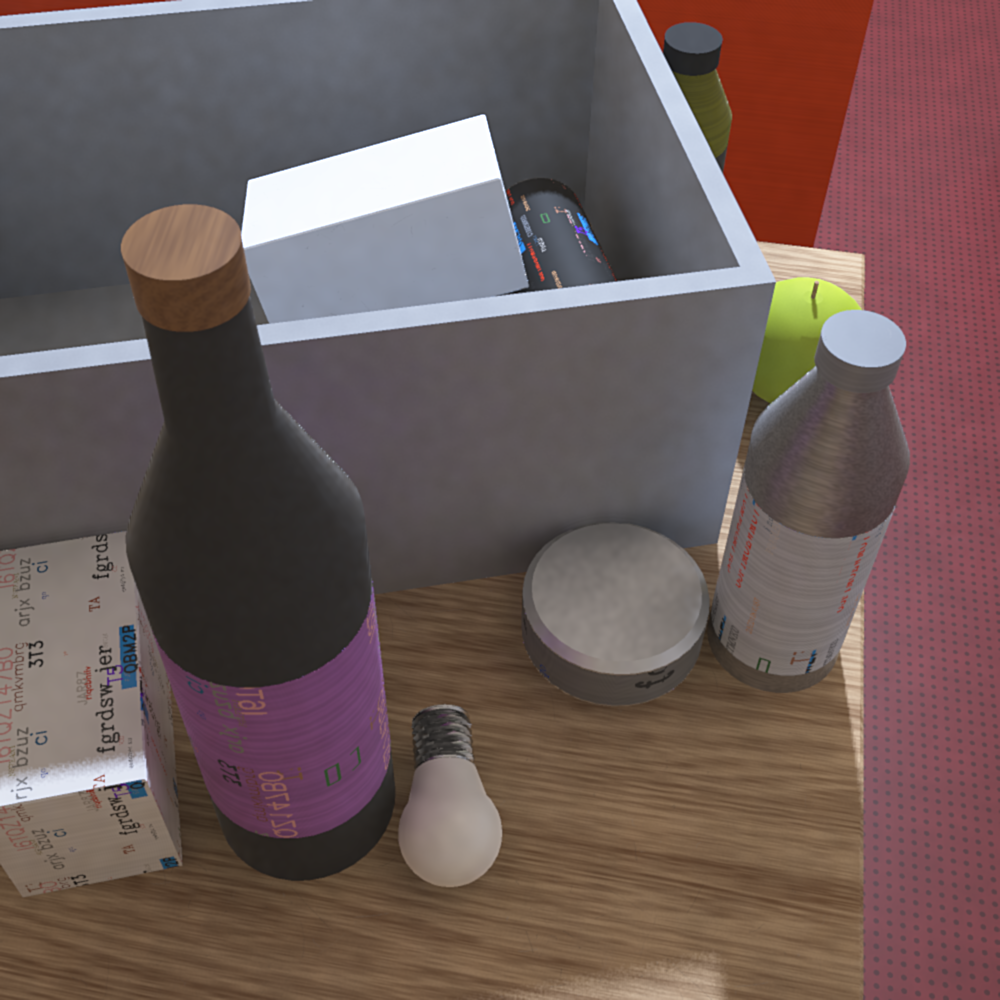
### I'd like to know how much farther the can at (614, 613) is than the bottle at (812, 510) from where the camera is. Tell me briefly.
My estimate is 83 mm.

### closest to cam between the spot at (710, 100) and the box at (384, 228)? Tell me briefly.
Should be the box at (384, 228).

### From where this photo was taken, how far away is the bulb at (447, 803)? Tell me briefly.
Around 510 mm.

